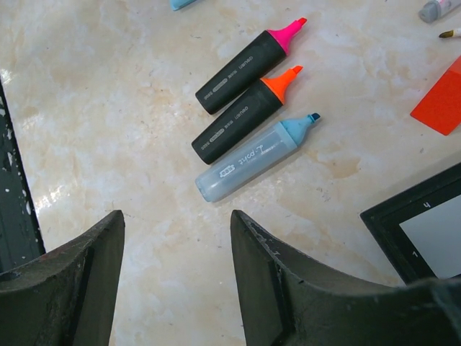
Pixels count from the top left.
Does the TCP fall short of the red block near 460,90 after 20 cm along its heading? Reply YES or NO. NO
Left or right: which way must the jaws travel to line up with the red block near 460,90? Right, no doubt.
